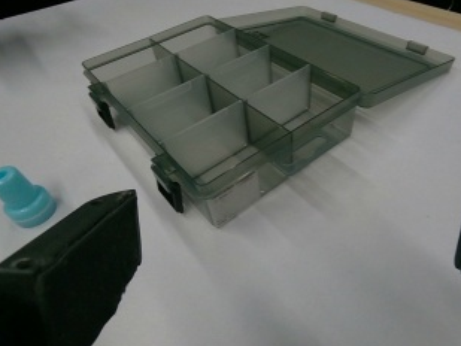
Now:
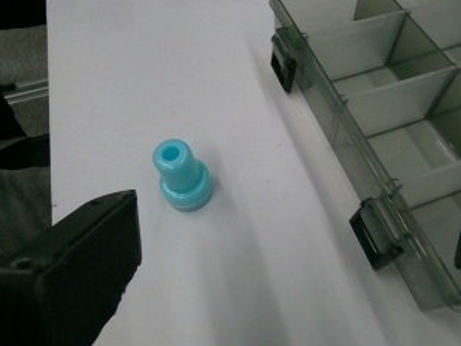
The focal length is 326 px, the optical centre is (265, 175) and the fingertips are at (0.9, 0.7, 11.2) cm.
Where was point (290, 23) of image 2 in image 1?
[94, 79]
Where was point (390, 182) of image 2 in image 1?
[157, 144]
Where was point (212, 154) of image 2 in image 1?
[55, 183]
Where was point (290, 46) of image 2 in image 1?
[99, 94]
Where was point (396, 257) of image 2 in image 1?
[180, 191]
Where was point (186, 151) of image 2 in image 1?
[14, 171]
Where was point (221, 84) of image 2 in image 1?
[62, 138]
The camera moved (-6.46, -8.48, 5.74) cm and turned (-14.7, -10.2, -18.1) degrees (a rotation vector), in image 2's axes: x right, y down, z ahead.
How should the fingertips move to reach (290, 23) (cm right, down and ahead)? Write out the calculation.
Same point in image 1: (94, 79)
Lens distortion: small
Corrected for the turn = (94, 79) rotated by (14.7, 10.2, 18.1) degrees = (197, -55)
Parallax in x = 197 − 290 = -93 px
Pixels from centre = 197 − 265 = -68 px
Depth = (focal length × move right − pixels from centre × move ahead) ÷ parallax = (326 × (-6.46) − (-68) × 5.74) ÷ (-93) = (-2105.96 − (-390.32)) ÷ (-93) = -1715.64 ÷ (-93) = 18.4 cm
Right of the camera = (x − centre x) × depth ÷ focal length = (290 − 265) × 18.4 ÷ 326 = 1.4 cm
Down from the camera = (y − centre y) × depth ÷ focal length = (23 − 175) × 18.4 ÷ 326 = -8.6 cm
Offset = (right, down, depth) − fingertips = (1.4, -8.6, 18.4) − (0.9, 0.7, 11.2) = (0.5, -9.3, 7.2) cm
Would the fingertips close on that exact spot? no
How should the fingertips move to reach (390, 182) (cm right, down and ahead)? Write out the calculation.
Same point in image 1: (157, 144)
Lens distortion: small
Corrected for the turn = (157, 144) rotated by (14.7, 10.2, 18.1) degrees = (241, 35)
Parallax in x = 241 − 390 = -149 px
Pixels from centre = 241 − 265 = -24 px
Depth = (focal length × move right − pixels from centre × move ahead) ÷ parallax = (326 × (-6.46) − (-24) × 5.74) ÷ (-149) = (-2105.96 − (-137.76)) ÷ (-149) = -1968.2 ÷ (-149) = 13.2 cm
Right of the camera = (x − centre x) × depth ÷ focal length = (390 − 265) × 13.2 ÷ 326 = 5.1 cm
Down from the camera = (y − centre y) × depth ÷ focal length = (182 − 175) × 13.2 ÷ 326 = 0.3 cm
Offset = (right, down, depth) − fingertips = (5.1, 0.3, 13.2) − (0.9, 0.7, 11.2) = (4.2, -0.4, 2.0) cm
Would the fingertips close on that exact spot? no
